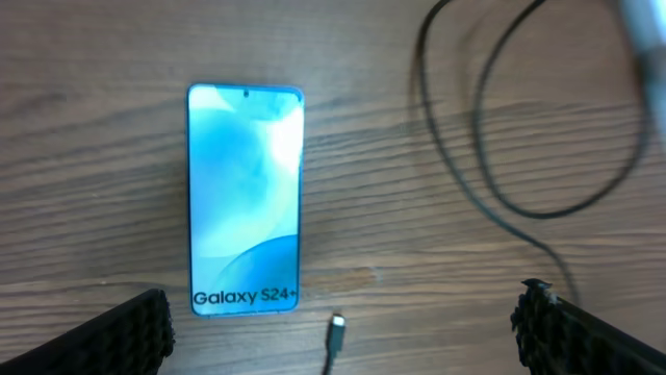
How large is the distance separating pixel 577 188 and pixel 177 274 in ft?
1.12

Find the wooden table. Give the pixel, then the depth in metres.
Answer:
(94, 63), 0.207 metres

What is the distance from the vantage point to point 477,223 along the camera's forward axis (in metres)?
0.28

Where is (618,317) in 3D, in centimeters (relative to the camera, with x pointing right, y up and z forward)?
(28.5, -12.9, 33.5)

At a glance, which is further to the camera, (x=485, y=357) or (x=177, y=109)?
(x=485, y=357)

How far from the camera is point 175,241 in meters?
0.23

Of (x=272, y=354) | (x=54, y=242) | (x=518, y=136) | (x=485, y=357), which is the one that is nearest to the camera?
(x=54, y=242)

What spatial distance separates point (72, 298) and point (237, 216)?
0.12 metres

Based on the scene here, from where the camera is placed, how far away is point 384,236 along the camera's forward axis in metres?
0.27

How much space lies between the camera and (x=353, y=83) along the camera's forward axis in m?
0.24

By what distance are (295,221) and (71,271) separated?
0.487 ft

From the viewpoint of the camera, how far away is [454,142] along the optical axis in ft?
0.88

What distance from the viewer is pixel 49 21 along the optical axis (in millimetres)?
199

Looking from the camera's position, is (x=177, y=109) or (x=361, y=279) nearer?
(x=177, y=109)

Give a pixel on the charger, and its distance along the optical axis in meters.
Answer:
(482, 155), 0.277 meters

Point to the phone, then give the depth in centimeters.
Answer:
(247,198), 22.9 centimeters

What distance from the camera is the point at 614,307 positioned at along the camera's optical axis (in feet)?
1.09

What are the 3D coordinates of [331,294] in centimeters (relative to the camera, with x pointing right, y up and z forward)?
(-0.2, -8.2, 26.1)

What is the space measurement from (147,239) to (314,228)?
4.50 inches

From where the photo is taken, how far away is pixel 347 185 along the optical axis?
0.832 feet
